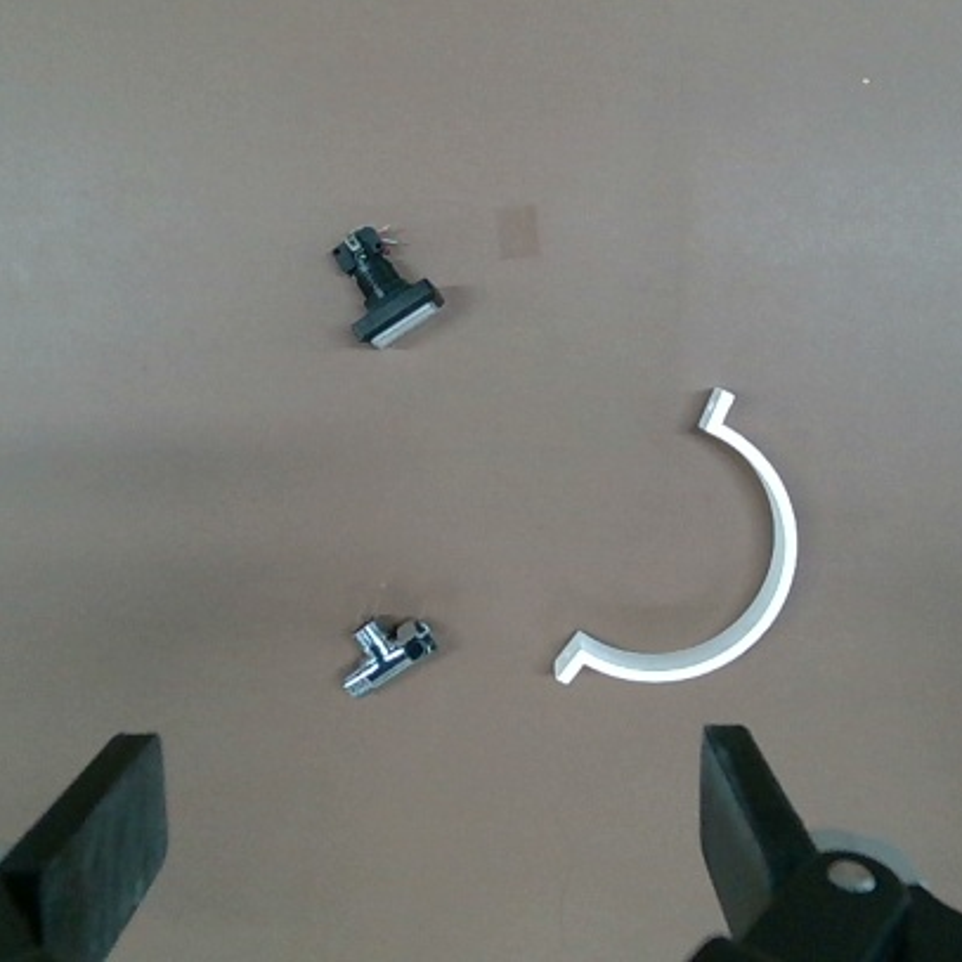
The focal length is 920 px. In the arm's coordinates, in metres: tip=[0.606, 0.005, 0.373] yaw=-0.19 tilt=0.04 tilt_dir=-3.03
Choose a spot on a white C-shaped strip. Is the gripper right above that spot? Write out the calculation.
White C-shaped strip: pixel (700, 660)
Where the gripper would land: (501, 446)
Gap right in the picture ≈ 0.116 m
Gap up in the picture ≈ -0.125 m
Picture right, in the arm's axes = (cos(yaw), sin(yaw)) = (cos(-0.19), sin(-0.19)) = (0.982, -0.189)
Picture up, in the arm's axes = (-sin(yaw), cos(yaw)) = (0.189, 0.982)
Move = gap right * picture right + gap up * picture up = 0.116 * (0.982, -0.189) + (-0.125) * (0.189, 0.982) = (0.090, -0.145) m
Target = tip + move = (0.606, 0.005) + (0.090, -0.145) = (0.696, -0.140) m
Length of the move = sqrt(0.090^2 + (-0.145)^2) = 0.171 m
Lined up (within 0.02 m)? 0.171 >= 0.02, so no
